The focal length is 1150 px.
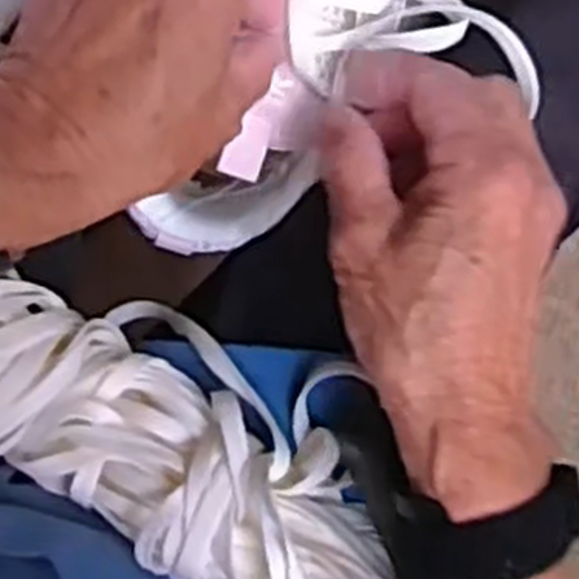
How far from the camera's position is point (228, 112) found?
1.170 ft

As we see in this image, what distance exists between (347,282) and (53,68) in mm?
111

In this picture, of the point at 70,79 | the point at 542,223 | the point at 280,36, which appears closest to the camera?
the point at 70,79

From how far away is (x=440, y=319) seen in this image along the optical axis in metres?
0.348

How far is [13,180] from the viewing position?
31.1 cm

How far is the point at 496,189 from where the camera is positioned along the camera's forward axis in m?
0.347

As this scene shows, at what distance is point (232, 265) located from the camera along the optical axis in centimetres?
46.9

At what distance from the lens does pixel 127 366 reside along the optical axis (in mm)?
437

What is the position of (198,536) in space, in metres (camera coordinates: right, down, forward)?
(-0.032, 0.087, 0.407)

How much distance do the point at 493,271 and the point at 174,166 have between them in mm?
100

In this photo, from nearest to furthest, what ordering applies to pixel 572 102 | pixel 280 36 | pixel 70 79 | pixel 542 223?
pixel 70 79
pixel 542 223
pixel 280 36
pixel 572 102

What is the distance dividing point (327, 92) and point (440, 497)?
157 mm

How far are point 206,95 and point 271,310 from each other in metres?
0.129

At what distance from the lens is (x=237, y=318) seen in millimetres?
455

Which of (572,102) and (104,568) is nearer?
(104,568)

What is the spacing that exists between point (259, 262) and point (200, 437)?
81mm

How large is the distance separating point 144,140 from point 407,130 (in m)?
0.097

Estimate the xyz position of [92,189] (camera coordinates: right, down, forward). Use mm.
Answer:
(-56, -28, 322)

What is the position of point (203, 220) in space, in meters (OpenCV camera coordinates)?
(-0.035, -0.028, 0.462)

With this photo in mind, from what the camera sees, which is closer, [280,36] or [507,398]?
[507,398]

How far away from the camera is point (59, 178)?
1.039 feet

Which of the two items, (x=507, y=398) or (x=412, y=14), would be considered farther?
(x=412, y=14)

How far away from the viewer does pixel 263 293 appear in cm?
46.0
